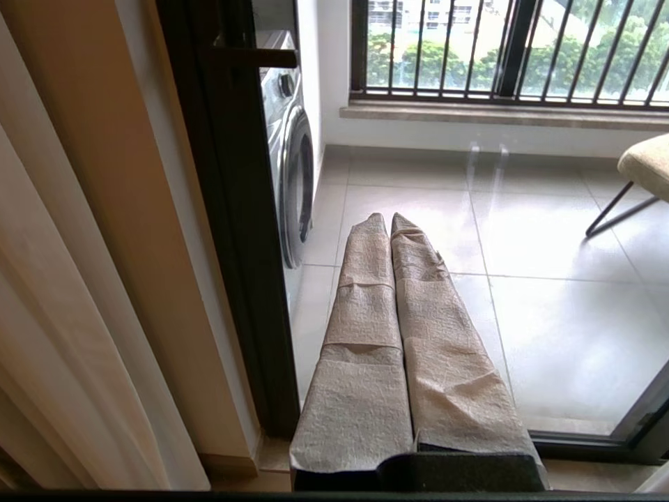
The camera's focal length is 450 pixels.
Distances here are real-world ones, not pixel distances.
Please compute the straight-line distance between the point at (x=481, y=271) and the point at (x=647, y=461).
77 cm

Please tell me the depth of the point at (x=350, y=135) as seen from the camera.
219 cm

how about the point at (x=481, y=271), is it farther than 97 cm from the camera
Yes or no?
yes

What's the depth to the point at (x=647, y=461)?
113 cm

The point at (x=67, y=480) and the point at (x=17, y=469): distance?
10 cm

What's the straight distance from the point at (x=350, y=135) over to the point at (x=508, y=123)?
73 cm

